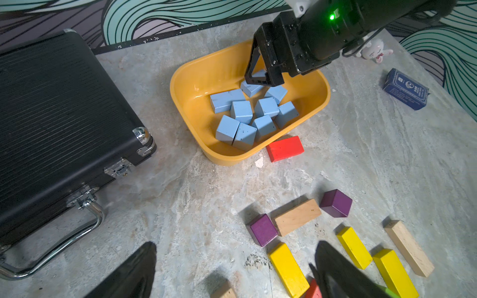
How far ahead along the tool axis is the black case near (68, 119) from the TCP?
134 mm along the approach axis.
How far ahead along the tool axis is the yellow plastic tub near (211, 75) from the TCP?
264 mm along the approach axis.
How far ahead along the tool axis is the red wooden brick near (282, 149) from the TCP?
197 mm along the approach axis.
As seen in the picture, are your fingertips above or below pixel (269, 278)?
In the picture, the fingertips are above pixel (269, 278).
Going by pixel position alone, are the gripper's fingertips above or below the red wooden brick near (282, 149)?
The gripper's fingertips appear below the red wooden brick near (282, 149) in the picture.
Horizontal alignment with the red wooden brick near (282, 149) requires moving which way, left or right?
Right, as far as I can tell.
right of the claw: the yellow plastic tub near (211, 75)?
No.
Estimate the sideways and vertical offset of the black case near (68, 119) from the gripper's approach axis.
Move the gripper 201 mm left and 30 mm up.
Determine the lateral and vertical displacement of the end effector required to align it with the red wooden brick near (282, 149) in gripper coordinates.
Go 81 mm right and 39 mm down.
